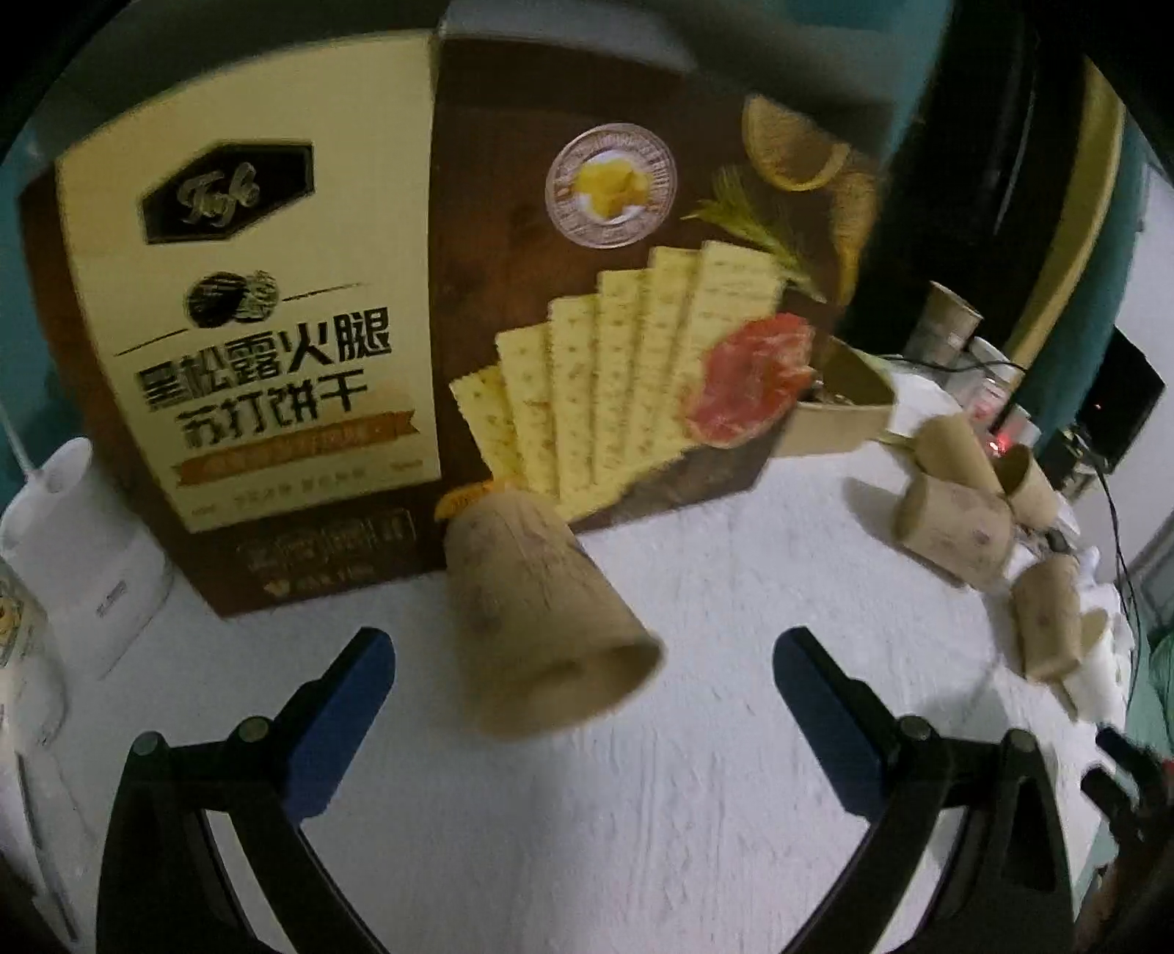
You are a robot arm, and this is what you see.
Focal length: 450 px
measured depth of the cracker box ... 3.9 inches
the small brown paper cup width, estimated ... 2.3 inches
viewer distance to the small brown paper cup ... 5.4 inches
